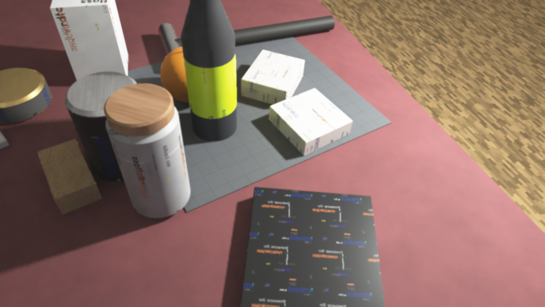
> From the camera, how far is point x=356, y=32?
1935 millimetres
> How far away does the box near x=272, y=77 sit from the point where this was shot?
584 millimetres
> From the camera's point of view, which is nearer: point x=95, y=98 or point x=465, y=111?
point x=95, y=98
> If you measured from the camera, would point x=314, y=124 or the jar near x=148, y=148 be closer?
the jar near x=148, y=148
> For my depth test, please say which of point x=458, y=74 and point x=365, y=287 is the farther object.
point x=458, y=74
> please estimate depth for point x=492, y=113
1567 millimetres
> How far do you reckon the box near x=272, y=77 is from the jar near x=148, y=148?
266 millimetres
